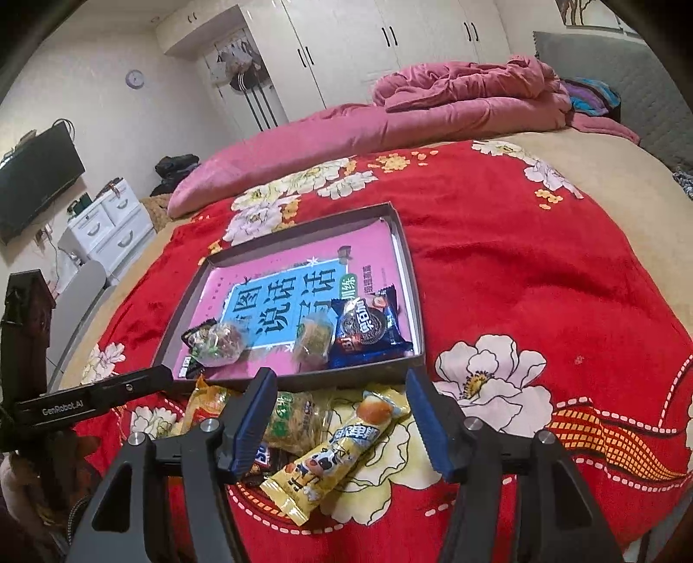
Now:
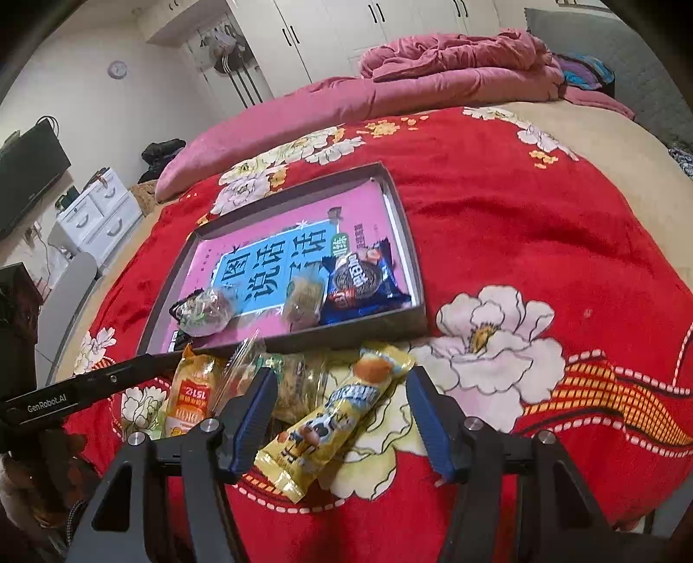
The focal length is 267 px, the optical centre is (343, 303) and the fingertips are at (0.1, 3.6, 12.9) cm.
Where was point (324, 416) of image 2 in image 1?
[328, 451]
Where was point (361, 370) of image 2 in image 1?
[363, 411]
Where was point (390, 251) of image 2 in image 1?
[395, 298]
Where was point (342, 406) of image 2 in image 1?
[345, 444]
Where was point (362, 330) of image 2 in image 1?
[366, 374]
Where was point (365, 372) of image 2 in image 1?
[367, 413]
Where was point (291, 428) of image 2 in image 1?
[298, 461]
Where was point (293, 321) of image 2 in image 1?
[302, 361]
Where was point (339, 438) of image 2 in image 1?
[341, 471]
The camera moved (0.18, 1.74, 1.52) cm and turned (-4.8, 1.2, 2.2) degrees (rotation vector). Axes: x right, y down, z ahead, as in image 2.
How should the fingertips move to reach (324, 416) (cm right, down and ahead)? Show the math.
Same point in image 1: (328, 451)
Lens distortion: too large to triangulate
Depth by eye ≈ 14.4 cm
Right of the camera ≈ -1.1 cm
Down from the camera ≈ 6.5 cm
From the fingertips = (right, down, depth) - fingertips = (-1.1, 6.5, 14.4) - (0.1, 3.6, 12.9) = (-1.2, 2.9, 1.5) cm
Would closing now pinch that exact spot? no
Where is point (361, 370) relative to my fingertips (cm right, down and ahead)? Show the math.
Same point in image 1: (363, 411)
Lens distortion: too large to triangulate
Depth by eye ≈ 15.9 cm
Right of the camera = (x - centre x) * depth / focal length = (361 - 343) * 15.9 / 267 = 1.1 cm
Down from the camera = (y - centre y) * depth / focal length = (370 - 303) * 15.9 / 267 = 4.0 cm
From the fingertips = (right, down, depth) - fingertips = (1.1, 4.0, 15.9) - (0.1, 3.6, 12.9) = (1.0, 0.4, 3.0) cm
Would closing now pinch that exact spot? no
